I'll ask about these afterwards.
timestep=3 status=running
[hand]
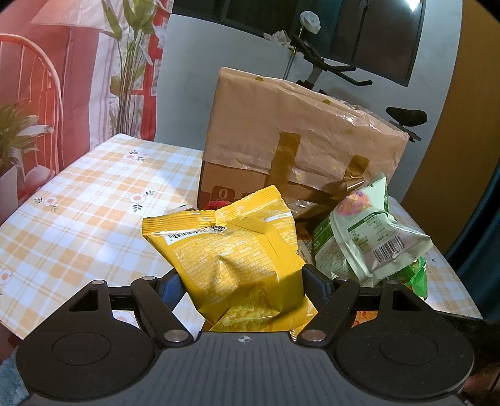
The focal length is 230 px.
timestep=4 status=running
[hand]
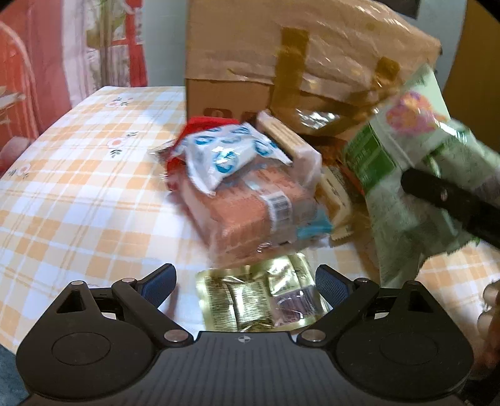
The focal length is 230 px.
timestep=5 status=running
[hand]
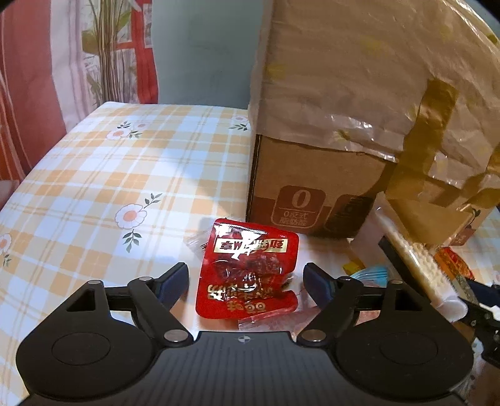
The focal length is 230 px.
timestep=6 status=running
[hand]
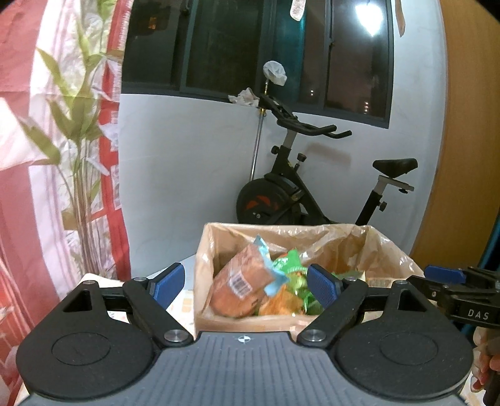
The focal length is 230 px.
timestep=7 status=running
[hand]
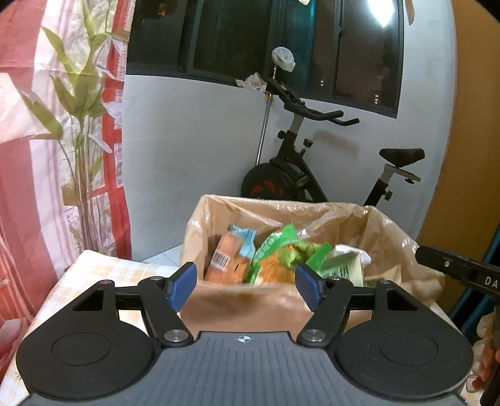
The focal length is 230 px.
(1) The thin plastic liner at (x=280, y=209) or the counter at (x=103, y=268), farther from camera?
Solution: The counter is further away.
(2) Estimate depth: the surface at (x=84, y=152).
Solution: About 18.6 inches from the camera.
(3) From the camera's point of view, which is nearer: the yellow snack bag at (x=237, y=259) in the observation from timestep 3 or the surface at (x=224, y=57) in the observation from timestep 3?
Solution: Should be the yellow snack bag at (x=237, y=259) in the observation from timestep 3.
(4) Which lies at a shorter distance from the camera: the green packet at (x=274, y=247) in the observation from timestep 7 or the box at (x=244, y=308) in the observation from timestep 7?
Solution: The closer one is the box.
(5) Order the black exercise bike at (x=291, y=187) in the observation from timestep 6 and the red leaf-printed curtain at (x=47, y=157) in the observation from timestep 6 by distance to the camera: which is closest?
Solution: The red leaf-printed curtain, it seems.
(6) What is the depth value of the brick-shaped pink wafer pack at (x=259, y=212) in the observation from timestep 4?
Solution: Looks like 6.2 inches.
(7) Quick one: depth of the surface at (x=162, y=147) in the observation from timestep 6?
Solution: That's 42.9 inches.
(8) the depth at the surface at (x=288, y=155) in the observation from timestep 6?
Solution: Around 54.6 inches.
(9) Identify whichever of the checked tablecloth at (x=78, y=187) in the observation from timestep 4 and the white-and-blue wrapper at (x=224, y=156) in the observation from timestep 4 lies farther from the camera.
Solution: I think the checked tablecloth.
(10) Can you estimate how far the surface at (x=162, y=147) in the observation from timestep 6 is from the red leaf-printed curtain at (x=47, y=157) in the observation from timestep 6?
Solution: roughly 30.9 inches
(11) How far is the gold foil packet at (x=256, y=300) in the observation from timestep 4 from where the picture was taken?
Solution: Maybe 6.0 inches.
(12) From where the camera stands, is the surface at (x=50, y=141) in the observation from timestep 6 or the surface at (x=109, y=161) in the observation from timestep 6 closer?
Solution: The surface at (x=50, y=141) in the observation from timestep 6 is in front.
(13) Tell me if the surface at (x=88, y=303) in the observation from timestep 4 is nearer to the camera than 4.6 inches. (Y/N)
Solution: Y
